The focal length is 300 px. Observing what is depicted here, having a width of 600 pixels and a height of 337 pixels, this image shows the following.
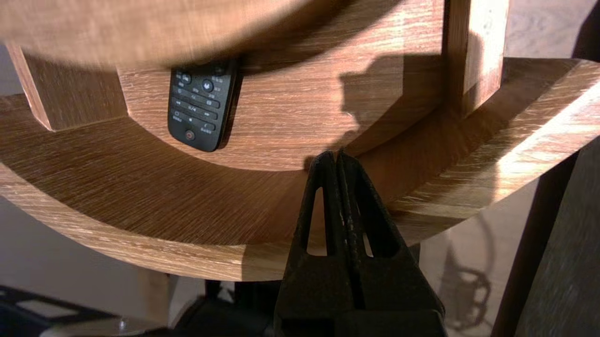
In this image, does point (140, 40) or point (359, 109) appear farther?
point (359, 109)

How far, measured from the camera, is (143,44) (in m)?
0.118

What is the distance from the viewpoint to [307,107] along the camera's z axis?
0.670ft

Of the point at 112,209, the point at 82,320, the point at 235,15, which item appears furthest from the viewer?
the point at 82,320

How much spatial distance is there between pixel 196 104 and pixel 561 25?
2.068 feet

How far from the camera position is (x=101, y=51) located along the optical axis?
125mm

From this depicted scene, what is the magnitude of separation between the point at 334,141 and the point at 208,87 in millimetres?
96

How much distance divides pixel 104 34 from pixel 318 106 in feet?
0.401

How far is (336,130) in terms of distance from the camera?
0.660 feet

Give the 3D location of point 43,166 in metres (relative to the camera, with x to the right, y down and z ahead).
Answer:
(-0.153, -0.003, 0.177)

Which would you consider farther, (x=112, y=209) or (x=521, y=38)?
(x=521, y=38)

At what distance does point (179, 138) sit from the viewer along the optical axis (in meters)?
0.229

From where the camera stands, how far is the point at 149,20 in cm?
11.4

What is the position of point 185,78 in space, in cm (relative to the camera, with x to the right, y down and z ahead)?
(-8.2, -6.6, 21.5)

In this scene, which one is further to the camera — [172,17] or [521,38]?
[521,38]

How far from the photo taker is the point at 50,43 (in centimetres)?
13.3

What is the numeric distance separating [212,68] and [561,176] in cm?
65.5

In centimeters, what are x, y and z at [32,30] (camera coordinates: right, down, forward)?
(-12.0, -6.3, 13.4)

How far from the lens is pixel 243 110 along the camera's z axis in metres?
0.221

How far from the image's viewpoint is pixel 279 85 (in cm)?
20.7

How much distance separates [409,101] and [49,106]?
240 mm

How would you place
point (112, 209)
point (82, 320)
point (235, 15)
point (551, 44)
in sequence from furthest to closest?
point (551, 44) → point (82, 320) → point (112, 209) → point (235, 15)

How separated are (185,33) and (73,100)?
0.541 ft
